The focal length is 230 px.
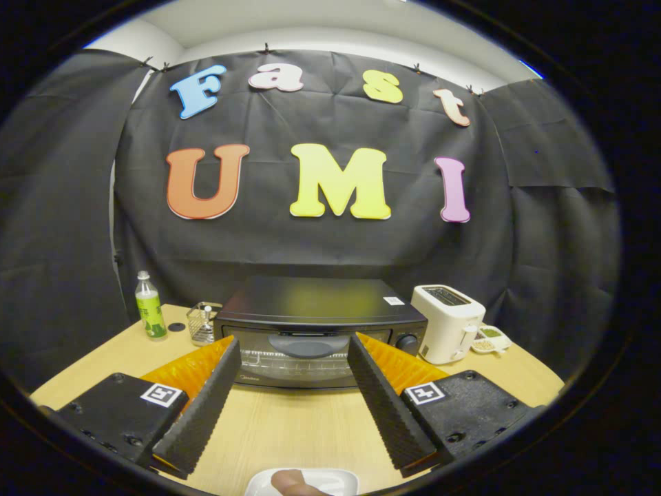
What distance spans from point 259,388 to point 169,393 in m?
0.362

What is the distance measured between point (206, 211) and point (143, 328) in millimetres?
472

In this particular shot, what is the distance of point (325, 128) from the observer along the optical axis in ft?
2.474

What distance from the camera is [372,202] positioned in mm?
763

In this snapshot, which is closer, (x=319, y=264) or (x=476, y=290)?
(x=319, y=264)

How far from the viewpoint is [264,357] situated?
298 mm

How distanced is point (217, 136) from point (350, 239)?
655 mm

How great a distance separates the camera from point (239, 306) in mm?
317

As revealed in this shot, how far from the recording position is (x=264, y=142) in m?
0.706

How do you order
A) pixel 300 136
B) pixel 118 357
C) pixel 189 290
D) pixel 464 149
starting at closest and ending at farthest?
pixel 118 357 < pixel 189 290 < pixel 300 136 < pixel 464 149

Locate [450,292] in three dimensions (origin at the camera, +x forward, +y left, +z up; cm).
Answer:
(52.4, -32.1, -12.7)

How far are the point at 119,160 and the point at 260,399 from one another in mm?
1028

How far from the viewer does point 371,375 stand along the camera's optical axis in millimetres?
97

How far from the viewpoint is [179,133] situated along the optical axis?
2.060 feet

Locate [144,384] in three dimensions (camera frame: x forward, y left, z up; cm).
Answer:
(5.0, 7.2, -6.4)

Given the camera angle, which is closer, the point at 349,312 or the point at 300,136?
the point at 349,312

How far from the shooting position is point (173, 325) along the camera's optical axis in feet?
1.584

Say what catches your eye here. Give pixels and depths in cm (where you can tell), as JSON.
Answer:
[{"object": "small white dish", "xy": [490, 339]}, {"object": "small wire holder", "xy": [202, 322]}, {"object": "white plate", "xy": [330, 479]}, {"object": "wooden table", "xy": [289, 427]}, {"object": "green-labelled bottle", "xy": [150, 306], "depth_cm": 37.4}, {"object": "white pop-up toaster", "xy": [446, 322], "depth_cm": 39.9}]
